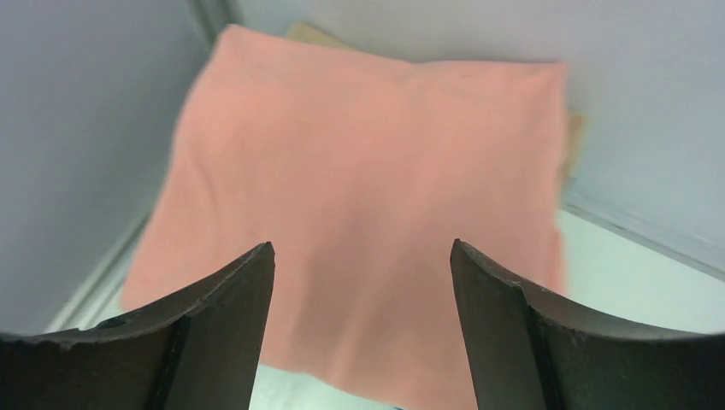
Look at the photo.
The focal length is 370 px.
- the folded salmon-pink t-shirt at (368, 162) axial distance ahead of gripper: 11 centimetres.
